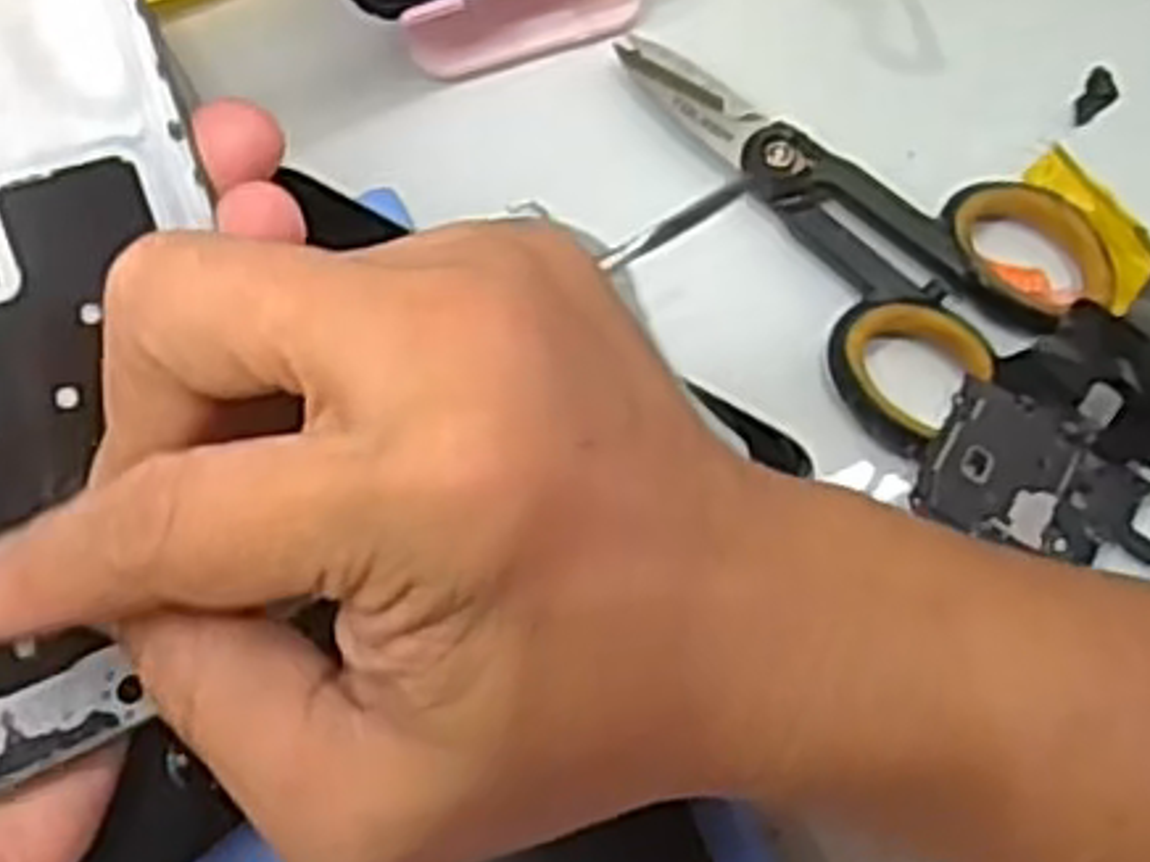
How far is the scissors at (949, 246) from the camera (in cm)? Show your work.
Opposite edges: (627, 35), (925, 451)
Actual size across the view ≈ 13.1 cm
Size in pixels = √((925 − 627)² + (451 − 35)²) = 512 px
Focal length ≈ 1530 px
Depth = focal length × actual size / size in pixels = 1530 × 13.1 / 512 = 39.1 cm
